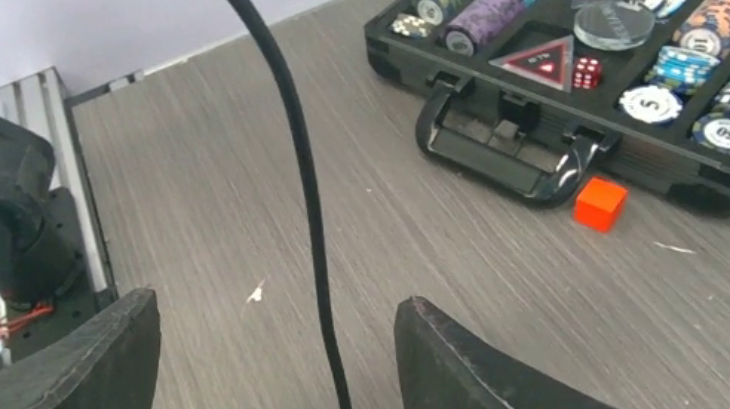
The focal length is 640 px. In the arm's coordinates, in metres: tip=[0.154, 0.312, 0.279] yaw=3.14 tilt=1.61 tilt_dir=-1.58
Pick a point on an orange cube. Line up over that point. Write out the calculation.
Orange cube: at (603, 197)
Spot straight below the gripper: below the picture
Offset right in the picture ~ 0.186 m
Offset up in the picture ~ 0.227 m
Picture right, in the arm's axes = (cos(yaw), sin(yaw)) = (cos(3.14), sin(3.14)) = (-1.000, 0.002)
Picture up, in the arm's axes = (-sin(yaw), cos(yaw)) = (-0.002, -1.000)
Move = offset right * picture right + offset up * picture up = 0.186 * (-1.000, 0.002) + 0.227 * (-0.002, -1.000) = (-0.186, -0.227) m
New position = tip + move = (0.154, 0.312) + (-0.186, -0.227) = (-0.032, 0.085) m
Length of the move = sqrt((-0.186)**2 + (-0.227)**2) = 0.293 m
Already lined up (within 0.02 m)? 0.293 >= 0.02, so no
